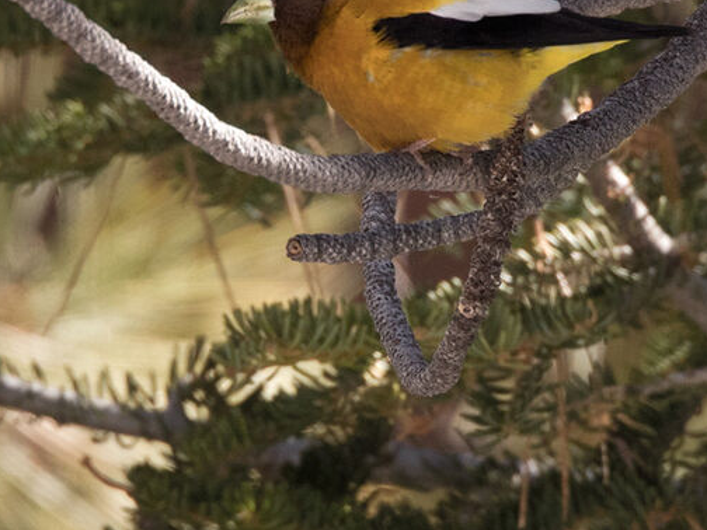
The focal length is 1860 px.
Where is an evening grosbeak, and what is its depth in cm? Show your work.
Position in the image: (421, 39)
Edges: (232, 10), (686, 31)
Size in the image = √((686 − 232)² + (31 − 10)²) = 454 px
Physical size ≈ 16.5 cm
Depth = focal length × physical size / size in the image = 1860 × 16.5 / 454 = 67.6 cm
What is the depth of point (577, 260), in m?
0.831
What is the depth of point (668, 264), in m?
0.802
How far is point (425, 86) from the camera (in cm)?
66.6
